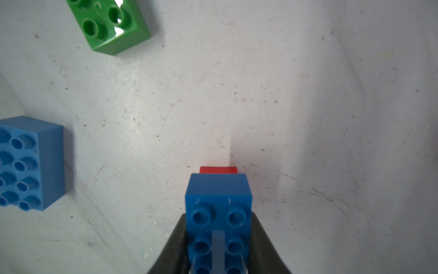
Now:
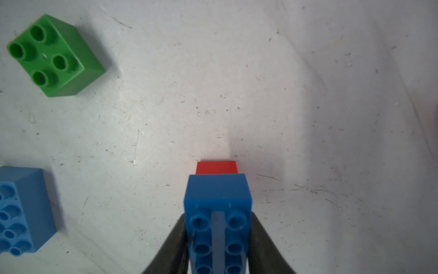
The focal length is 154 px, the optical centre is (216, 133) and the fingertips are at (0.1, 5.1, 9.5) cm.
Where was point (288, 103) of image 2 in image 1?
[326, 106]
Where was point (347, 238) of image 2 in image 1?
[350, 250]
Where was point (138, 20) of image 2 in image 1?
out of view
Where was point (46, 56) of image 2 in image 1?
[101, 6]
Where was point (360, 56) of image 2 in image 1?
[405, 72]
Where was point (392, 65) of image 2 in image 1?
[433, 88]
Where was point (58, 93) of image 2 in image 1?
[101, 49]
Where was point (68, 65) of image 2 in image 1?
[123, 20]
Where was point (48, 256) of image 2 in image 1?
[51, 217]
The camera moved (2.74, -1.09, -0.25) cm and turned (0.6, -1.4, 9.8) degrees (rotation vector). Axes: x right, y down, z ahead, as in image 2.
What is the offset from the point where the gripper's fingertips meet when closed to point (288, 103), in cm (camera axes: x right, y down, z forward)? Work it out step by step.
Same point in image 1: (326, 106)
Lens distortion: small
Corrected for the turn = (326, 106) rotated by (-0.6, 1.4, -9.8) degrees = (325, 88)
Shift in x = 325 - 288 = 37 px
Pixels from centre = 325 - 216 = 109 px
Depth = (focal length * move right - pixels from centre * move ahead) / shift = (154 * 2.74 - 109 * (-0.25)) / 37 = (421.96 - (-27.25)) / 37 = 449.21 / 37 = 12.1 cm
Right of the camera = (x - centre x) * depth / focal length = (288 - 216) * 12.1 / 154 = 5.7 cm
Down from the camera = (y - centre y) * depth / focal length = (103 - 133) * 12.1 / 154 = -2.4 cm
Offset = (right, down, depth) - fingertips = (5.7, -2.4, 12.1) - (0.1, 5.1, 9.5) = (5.6, -7.5, 2.6) cm
Would closing now pinch that exact spot? no
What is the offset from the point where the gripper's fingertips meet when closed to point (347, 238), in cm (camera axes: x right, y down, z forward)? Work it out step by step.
Same point in image 1: (350, 250)
Lens distortion: small
Corrected for the turn = (350, 250) rotated by (-0.6, 1.4, -9.8) degrees = (377, 230)
Shift in x = 377 - 347 = 30 px
Pixels from centre = 377 - 216 = 161 px
Depth = (focal length * move right - pixels from centre * move ahead) / shift = (154 * 2.74 - 161 * (-0.25)) / 30 = (421.96 - (-40.25)) / 30 = 462.21 / 30 = 15.4 cm
Right of the camera ~ 13.1 cm
Down from the camera ~ 9.8 cm
Offset = (right, down, depth) - fingertips = (13.1, 9.8, 15.4) - (0.1, 5.1, 9.5) = (13.0, 4.7, 5.9) cm
Would closing now pinch that exact spot? no
